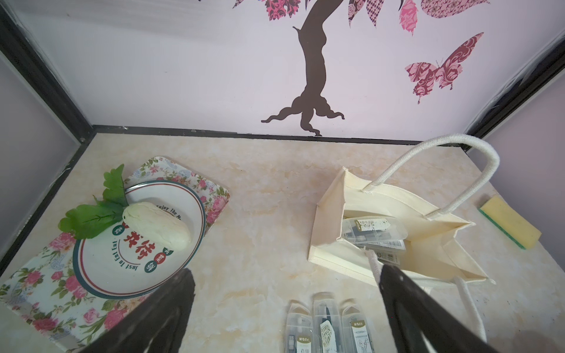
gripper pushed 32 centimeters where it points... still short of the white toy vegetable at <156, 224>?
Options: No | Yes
No
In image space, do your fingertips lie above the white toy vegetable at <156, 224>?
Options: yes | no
no
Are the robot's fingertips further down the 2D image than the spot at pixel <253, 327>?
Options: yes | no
no
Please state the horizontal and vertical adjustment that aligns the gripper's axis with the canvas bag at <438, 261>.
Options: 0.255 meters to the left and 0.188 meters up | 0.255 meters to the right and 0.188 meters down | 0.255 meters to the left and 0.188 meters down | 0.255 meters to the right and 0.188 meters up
0.255 meters to the right and 0.188 meters down
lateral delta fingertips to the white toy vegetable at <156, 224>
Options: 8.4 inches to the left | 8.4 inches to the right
8.4 inches to the left
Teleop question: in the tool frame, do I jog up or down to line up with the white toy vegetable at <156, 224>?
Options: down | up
down
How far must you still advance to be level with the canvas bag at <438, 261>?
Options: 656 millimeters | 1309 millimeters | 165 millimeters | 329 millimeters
165 millimeters
